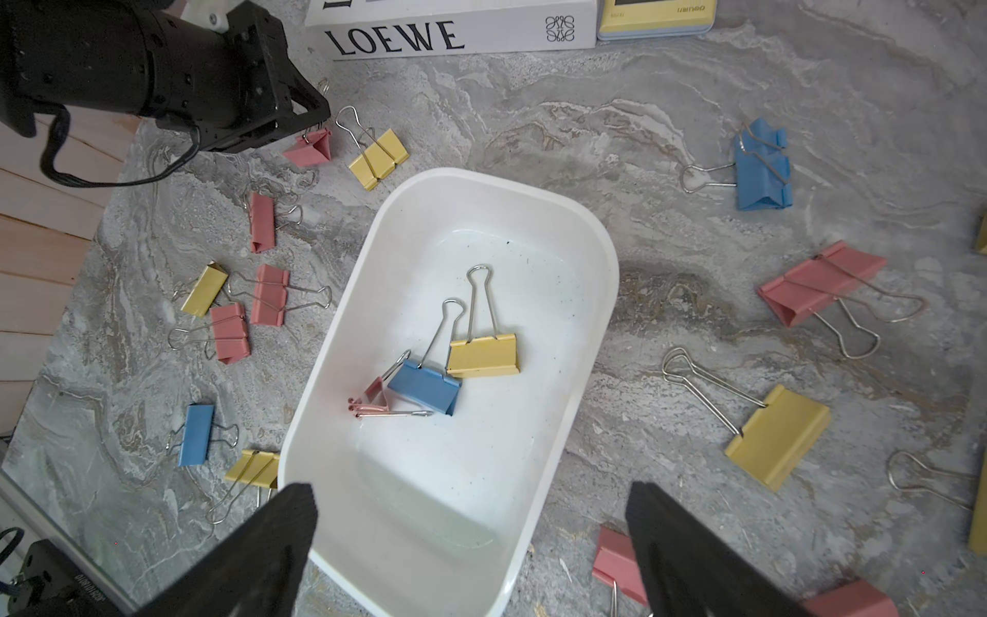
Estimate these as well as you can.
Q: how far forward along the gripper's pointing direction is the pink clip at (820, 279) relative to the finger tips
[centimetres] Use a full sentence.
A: To be level with the pink clip at (820, 279), the gripper must still advance 12.5 centimetres.
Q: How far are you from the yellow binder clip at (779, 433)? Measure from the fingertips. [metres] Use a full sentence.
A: Distance from the claw tips to the yellow binder clip at (779, 433) is estimated at 0.200 metres.
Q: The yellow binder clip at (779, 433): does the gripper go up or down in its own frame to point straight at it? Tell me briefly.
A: It's down in the gripper's frame.
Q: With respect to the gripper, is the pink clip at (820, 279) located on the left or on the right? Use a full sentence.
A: With the gripper as reference, the pink clip at (820, 279) sits to the right.
